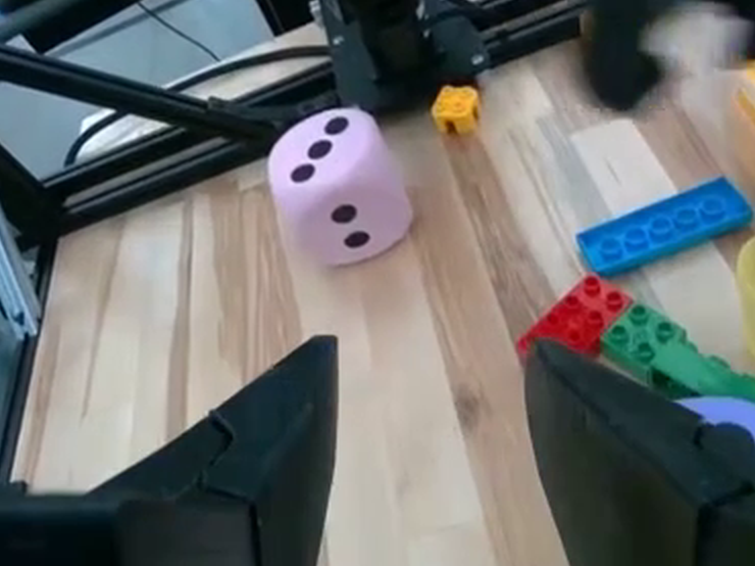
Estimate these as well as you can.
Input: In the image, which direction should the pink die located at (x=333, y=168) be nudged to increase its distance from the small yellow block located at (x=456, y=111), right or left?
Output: left
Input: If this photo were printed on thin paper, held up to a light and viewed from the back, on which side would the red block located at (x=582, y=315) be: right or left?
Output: left
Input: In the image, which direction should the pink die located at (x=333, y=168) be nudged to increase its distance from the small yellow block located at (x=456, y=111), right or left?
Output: left
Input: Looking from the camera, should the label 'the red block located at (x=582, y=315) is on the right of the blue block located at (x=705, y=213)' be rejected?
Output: yes
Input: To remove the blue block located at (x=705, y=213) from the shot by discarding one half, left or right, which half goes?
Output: right
